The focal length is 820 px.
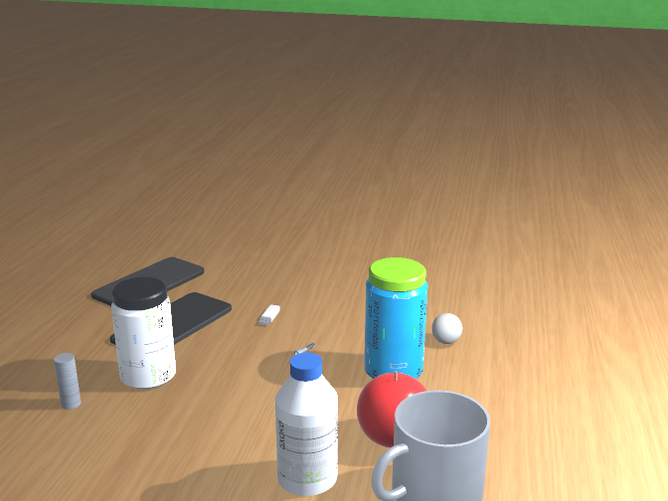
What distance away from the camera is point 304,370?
75.1 cm

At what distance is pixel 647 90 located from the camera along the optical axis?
2.436 metres

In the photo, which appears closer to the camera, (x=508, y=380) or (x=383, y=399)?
(x=383, y=399)

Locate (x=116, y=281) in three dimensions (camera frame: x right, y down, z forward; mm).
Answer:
(-315, 46, 1204)

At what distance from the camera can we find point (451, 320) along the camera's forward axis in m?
1.035

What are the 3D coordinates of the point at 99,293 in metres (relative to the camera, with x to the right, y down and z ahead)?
(-0.329, 0.061, 1.168)

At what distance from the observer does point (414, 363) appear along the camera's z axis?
3.135ft

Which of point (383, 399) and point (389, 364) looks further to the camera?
point (389, 364)

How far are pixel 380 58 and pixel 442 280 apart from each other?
70.37 inches

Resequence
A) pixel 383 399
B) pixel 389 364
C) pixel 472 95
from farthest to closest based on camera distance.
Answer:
pixel 472 95, pixel 389 364, pixel 383 399

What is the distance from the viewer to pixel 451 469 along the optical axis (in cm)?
73.3

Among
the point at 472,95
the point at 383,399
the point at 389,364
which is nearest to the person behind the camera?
the point at 383,399

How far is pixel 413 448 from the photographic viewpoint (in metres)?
0.738

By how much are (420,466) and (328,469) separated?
0.325 ft

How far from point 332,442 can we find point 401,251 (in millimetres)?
582

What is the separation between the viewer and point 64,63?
8.874ft

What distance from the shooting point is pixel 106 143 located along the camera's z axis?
1.873 meters

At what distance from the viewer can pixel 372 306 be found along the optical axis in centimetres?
93.4

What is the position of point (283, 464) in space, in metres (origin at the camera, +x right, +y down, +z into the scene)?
(-0.048, 0.206, 0.788)

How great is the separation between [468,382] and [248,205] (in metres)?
0.677

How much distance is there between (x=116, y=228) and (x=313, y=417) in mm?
770

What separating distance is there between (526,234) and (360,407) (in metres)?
0.659
